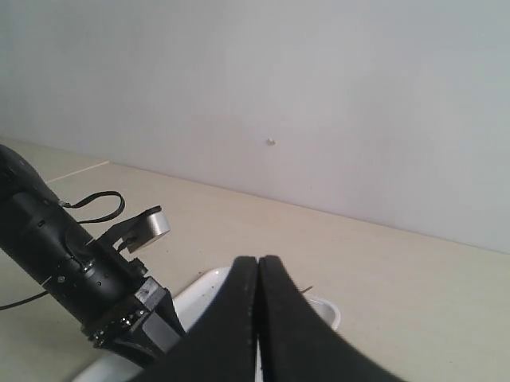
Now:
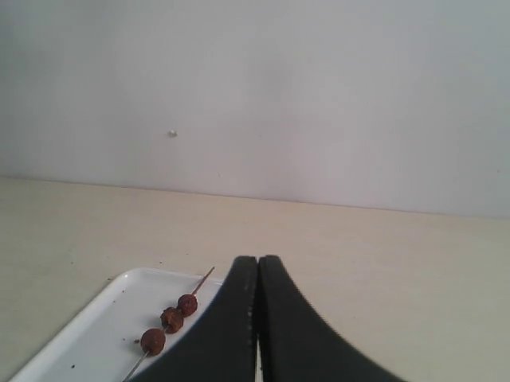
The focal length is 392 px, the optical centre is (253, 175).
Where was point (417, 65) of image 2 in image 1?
out of view
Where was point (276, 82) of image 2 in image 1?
[386, 101]
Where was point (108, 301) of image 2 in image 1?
[199, 293]
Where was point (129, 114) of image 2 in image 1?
[233, 119]
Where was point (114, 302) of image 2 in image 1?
[204, 295]
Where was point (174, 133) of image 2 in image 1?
[273, 141]
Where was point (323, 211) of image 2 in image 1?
[420, 241]
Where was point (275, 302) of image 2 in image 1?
on the gripper
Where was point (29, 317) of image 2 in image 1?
hidden
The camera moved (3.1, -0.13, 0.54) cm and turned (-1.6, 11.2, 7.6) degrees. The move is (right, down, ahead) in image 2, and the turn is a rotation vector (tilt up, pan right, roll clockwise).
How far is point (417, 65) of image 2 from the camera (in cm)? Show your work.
Same point in image 1: out of view, so can't triangulate
Depth by eye ≈ 56.4 cm
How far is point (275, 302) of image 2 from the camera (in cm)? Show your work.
Same point in image 1: it moves with the camera, so can't triangulate
Depth by eye ≈ 8.8 cm
